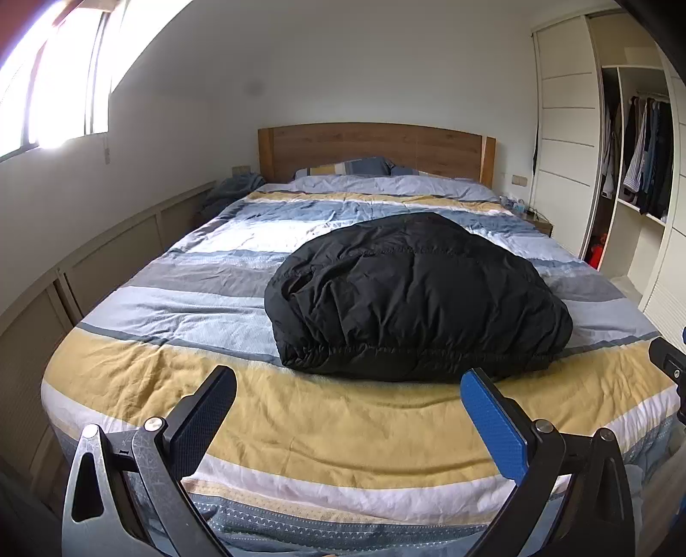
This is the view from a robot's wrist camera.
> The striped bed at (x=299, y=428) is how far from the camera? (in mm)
It's about 302 millimetres away.
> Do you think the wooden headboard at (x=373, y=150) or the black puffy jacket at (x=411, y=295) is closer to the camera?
It's the black puffy jacket.
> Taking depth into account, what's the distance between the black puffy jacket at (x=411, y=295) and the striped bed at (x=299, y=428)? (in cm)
Looks like 23.0 centimetres.
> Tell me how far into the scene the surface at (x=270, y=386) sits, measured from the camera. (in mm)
354 millimetres or so.
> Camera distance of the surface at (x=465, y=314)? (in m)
About 0.337 metres.
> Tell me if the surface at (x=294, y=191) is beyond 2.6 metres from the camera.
no
